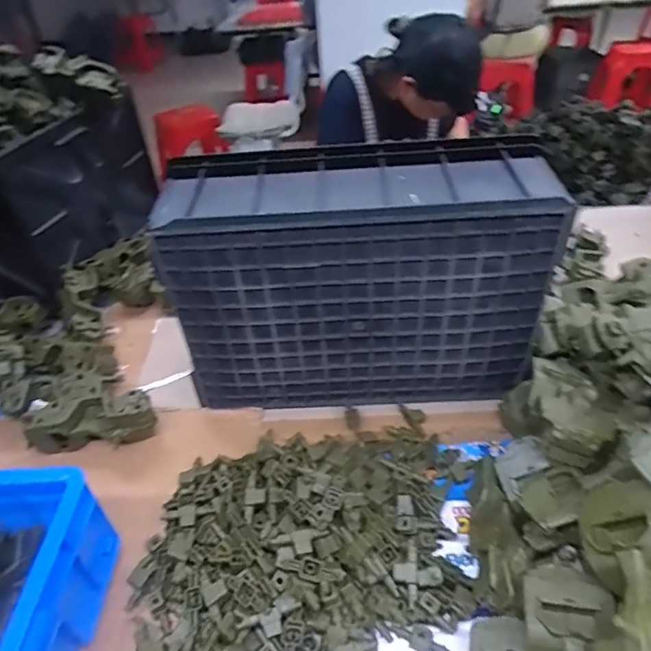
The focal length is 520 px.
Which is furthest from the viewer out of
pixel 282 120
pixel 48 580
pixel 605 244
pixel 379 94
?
pixel 282 120

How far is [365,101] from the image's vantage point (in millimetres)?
1221

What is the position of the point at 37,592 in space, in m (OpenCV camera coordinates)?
(-0.277, 0.256, 0.496)

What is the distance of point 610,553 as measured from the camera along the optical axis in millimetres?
444

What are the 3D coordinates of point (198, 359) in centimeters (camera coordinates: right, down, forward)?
(-18.2, 4.9, 74.0)

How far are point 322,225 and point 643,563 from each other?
447 millimetres

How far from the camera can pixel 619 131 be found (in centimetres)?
241.2

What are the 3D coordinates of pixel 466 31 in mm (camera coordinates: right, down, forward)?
(300, -626, 1099)

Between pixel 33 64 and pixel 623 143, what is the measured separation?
2.45 m

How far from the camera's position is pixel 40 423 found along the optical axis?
0.74 meters

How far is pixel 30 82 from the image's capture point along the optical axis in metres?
1.10

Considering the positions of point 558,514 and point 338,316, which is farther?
point 338,316

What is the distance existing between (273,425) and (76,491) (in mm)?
305

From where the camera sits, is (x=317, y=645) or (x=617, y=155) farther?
(x=617, y=155)

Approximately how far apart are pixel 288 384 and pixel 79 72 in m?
0.79

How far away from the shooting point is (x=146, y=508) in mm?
704

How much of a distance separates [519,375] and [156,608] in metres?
0.57

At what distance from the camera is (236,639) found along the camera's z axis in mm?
537

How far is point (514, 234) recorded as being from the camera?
60.1 centimetres

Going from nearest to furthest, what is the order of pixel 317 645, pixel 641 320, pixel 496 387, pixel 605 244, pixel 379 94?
pixel 317 645 < pixel 641 320 < pixel 496 387 < pixel 605 244 < pixel 379 94

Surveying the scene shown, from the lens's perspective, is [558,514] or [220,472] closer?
[558,514]

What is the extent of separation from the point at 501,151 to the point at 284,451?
48.9 cm

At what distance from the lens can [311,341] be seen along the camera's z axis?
0.72 metres
